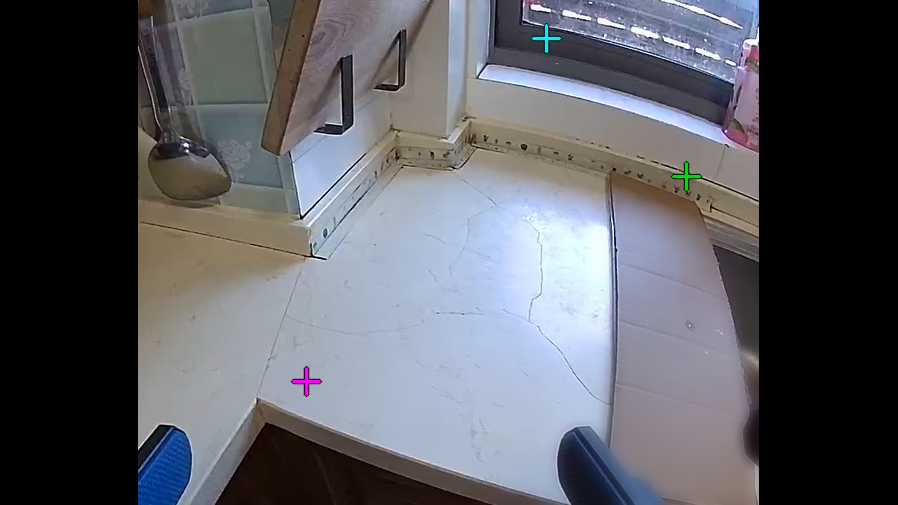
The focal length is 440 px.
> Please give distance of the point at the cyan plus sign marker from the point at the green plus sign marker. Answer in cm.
about 34.6 centimetres
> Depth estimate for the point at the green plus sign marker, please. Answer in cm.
about 65.2 centimetres
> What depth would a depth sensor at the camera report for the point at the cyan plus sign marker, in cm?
about 73.8 centimetres
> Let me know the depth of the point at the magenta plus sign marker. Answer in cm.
about 34.6 centimetres
